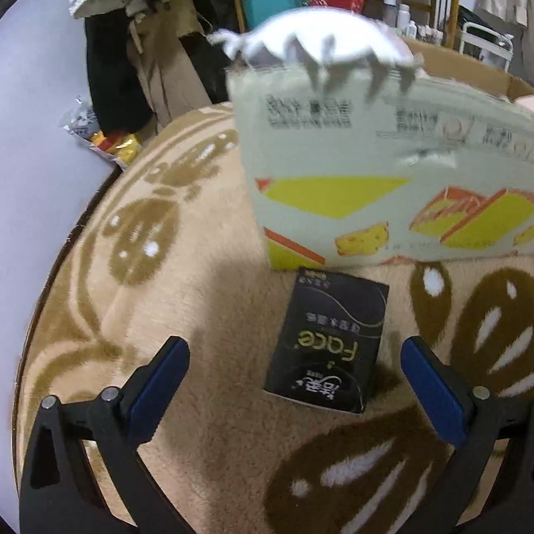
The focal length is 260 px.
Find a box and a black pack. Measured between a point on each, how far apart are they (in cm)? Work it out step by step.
Box: at (403, 181), depth: about 9.1 cm
Black pack: at (328, 343), depth: about 11.0 cm
Offset in the image plane: about 7.3 cm
Depth offset = 11.0 - 9.1 = 1.9 cm
Straight-line distance = sqrt(offset in the image plane^2 + depth offset^2) = sqrt(7.3^2 + 1.9^2) = 7.5 cm
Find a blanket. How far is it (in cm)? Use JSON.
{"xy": [199, 293], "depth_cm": 15.1}
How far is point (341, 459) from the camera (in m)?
0.103
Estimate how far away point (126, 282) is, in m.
0.167
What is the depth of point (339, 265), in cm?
14.5
